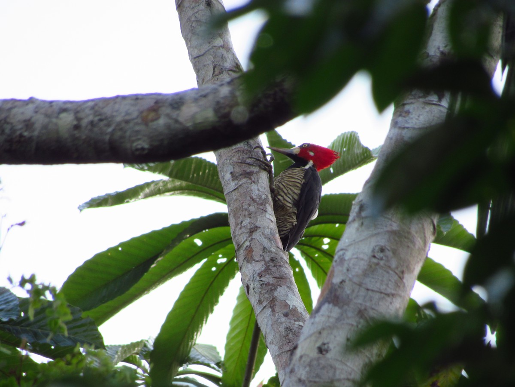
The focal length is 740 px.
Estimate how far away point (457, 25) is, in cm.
75.8
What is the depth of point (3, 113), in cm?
96.8
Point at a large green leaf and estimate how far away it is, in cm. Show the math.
Pixel: (131, 264)
Opposite edges: (66, 299), (225, 214)
Size in pixels = √((225 − 66)² + (299 − 214)²) = 180 px
Actual size ≈ 37.3 cm
Distance = focal length × actual size / size in pixels = 740 × 37.3 / 180 = 153.3 cm
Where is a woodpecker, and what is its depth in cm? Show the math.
Pixel: (298, 190)
Opposite edges: (283, 248), (312, 144)
Size in pixels = √((312 − 283)² + (248 − 144)²) = 108 px
Actual size ≈ 26.2 cm
Distance = focal length × actual size / size in pixels = 740 × 26.2 / 108 = 179.5 cm
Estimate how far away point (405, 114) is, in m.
1.026
